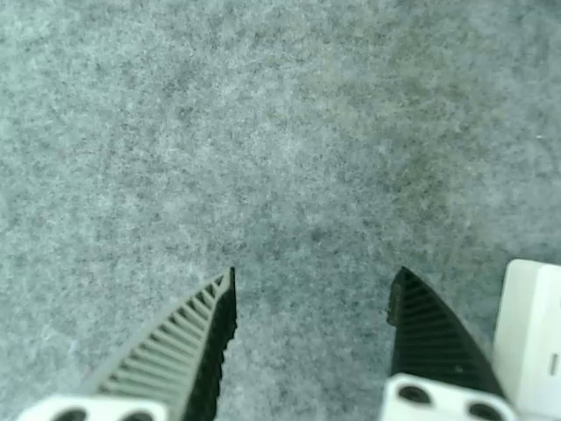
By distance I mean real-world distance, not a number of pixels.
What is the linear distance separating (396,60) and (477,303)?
0.280ft

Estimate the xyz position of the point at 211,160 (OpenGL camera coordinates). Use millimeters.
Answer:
(-20, 15, -131)

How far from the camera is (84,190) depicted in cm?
13.2

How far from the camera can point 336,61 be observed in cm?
12.7

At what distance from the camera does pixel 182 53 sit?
0.418 ft

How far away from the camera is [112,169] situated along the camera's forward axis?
13.2 centimetres

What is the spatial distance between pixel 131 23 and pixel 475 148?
4.62 inches

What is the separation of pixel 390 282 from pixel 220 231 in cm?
6.0

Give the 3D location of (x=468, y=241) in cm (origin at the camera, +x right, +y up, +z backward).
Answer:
(6.6, -1.2, -13.4)

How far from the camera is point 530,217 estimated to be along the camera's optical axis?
133mm

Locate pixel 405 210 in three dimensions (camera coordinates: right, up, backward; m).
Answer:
(0.044, -0.001, -0.133)

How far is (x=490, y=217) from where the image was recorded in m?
0.133

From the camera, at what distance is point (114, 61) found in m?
0.128

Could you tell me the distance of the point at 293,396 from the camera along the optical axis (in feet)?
0.462

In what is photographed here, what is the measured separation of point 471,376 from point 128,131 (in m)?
0.116

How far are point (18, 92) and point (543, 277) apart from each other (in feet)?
0.569

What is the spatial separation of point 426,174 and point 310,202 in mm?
39

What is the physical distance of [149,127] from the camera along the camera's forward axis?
13.0 cm
